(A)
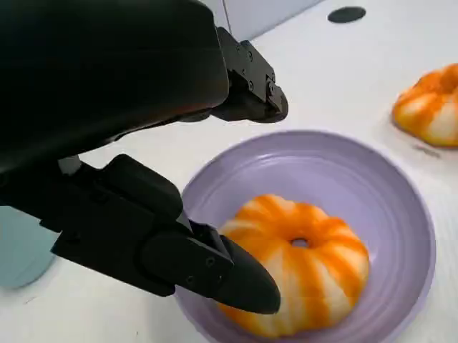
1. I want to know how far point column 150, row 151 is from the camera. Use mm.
356
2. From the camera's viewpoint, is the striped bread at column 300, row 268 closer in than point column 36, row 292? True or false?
true
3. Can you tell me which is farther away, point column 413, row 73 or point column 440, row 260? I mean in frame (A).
point column 413, row 73
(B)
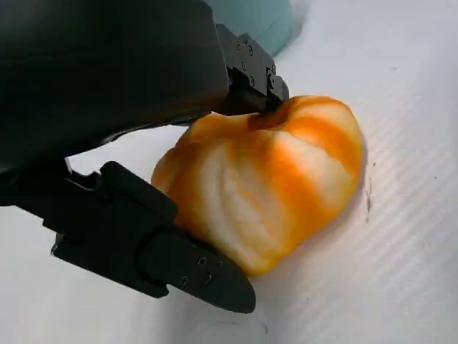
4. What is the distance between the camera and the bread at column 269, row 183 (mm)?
108
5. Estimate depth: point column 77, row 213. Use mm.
77
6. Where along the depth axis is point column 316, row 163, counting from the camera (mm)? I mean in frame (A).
268
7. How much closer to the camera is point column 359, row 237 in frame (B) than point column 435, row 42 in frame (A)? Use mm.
227
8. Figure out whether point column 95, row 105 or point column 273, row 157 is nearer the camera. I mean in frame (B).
point column 95, row 105
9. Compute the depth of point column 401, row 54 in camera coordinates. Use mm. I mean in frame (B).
156
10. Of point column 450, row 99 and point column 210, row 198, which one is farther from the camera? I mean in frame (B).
point column 450, row 99
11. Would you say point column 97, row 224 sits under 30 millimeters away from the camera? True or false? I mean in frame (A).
false
